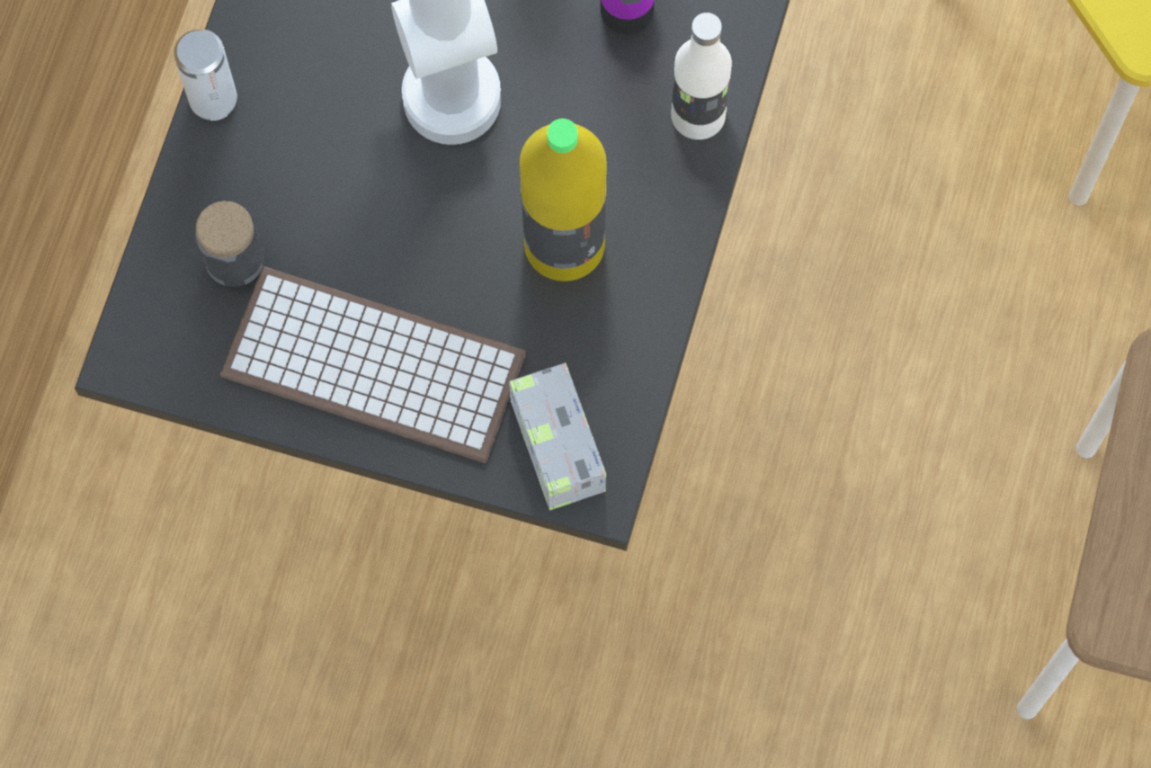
Query: What's the distance to the jar @ x=229, y=244 from the camera position? Give it in feet.
Result: 9.9 ft
Query: Is it more than 16 ft from the camera to the keyboard @ x=373, y=364? Return a boolean.
Result: False
Query: What's the depth to the bottle @ x=563, y=200? Give it in feet.
Result: 9.4 ft
Query: Distance, the bottle @ x=563, y=200 to the surface at x=238, y=213? Give it in feet.
Result: 1.2 ft
Query: How far is the surface at x=378, y=316 from me, looking through this camera? Give it in feet.
Result: 10.1 ft
Query: What distance is the surface at x=555, y=192 from the camera at? Give it in feet.
Result: 9.4 ft
Query: Give the 3D distance separating the keyboard @ x=373, y=364 and the jar @ x=229, y=244. Give it in feet.
Result: 0.7 ft
